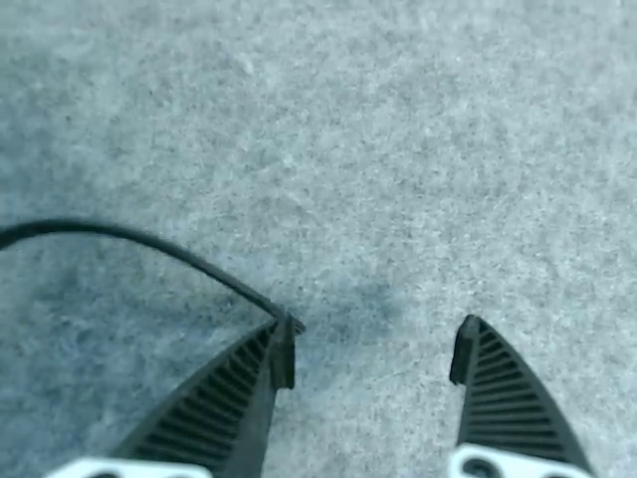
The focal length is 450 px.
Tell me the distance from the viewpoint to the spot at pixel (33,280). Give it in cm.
13.4 centimetres

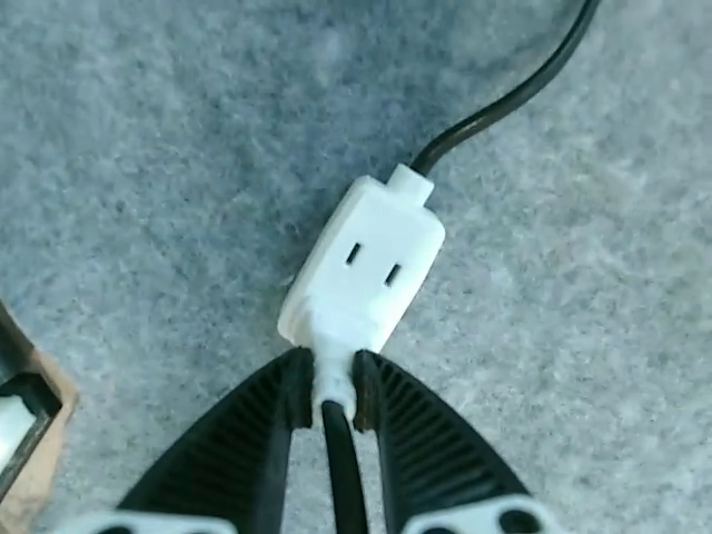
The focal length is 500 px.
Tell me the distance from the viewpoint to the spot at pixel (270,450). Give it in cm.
9.4 centimetres

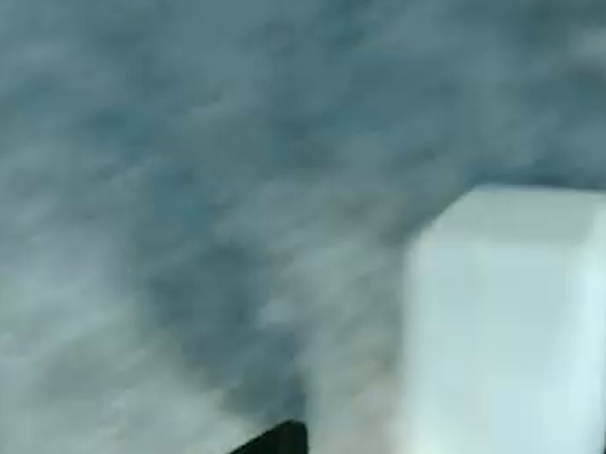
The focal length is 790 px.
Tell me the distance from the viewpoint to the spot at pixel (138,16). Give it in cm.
10.7 centimetres

